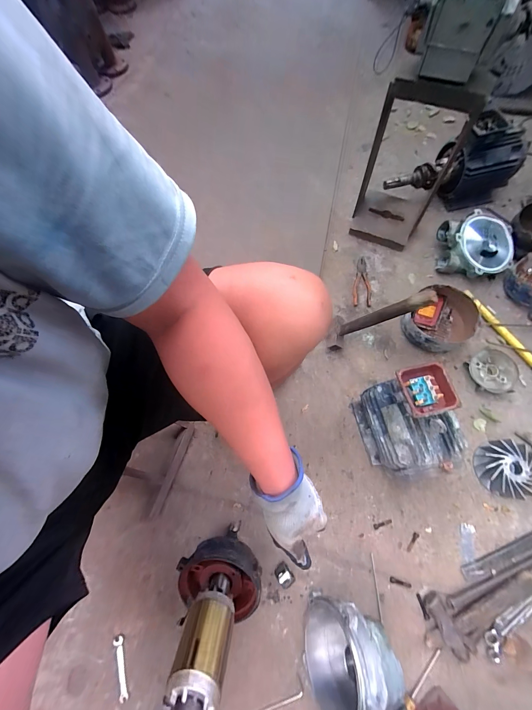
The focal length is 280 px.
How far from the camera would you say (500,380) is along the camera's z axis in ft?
2.642

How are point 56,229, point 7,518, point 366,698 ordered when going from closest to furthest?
point 56,229 < point 7,518 < point 366,698

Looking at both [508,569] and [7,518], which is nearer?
[7,518]

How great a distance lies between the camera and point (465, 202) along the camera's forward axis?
1.001 meters

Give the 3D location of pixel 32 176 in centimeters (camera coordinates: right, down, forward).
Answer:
(-11.7, -8.9, 14.2)

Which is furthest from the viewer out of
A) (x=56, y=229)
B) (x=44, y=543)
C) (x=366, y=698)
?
(x=366, y=698)

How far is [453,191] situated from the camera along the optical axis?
0.944 m

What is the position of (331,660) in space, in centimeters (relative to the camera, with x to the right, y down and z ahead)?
(13.7, 64.2, 59.3)

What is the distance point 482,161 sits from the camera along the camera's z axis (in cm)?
85.5

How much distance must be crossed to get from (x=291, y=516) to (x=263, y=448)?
10.5 centimetres

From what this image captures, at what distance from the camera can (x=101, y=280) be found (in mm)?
195

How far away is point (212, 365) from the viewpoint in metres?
0.273

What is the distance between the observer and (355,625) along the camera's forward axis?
1.737ft

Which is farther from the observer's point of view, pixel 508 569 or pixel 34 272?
pixel 508 569

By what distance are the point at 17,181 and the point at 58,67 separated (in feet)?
0.223

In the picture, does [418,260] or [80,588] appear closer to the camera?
[80,588]

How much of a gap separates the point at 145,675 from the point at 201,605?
0.356m

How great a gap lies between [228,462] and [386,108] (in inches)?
37.54

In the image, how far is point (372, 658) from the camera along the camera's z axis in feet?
1.656

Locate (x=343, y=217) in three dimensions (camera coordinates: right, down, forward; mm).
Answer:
(282, -499, 1025)

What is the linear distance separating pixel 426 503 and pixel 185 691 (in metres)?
0.630

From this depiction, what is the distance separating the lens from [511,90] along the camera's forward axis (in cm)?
119.0

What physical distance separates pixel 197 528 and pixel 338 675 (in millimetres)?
411
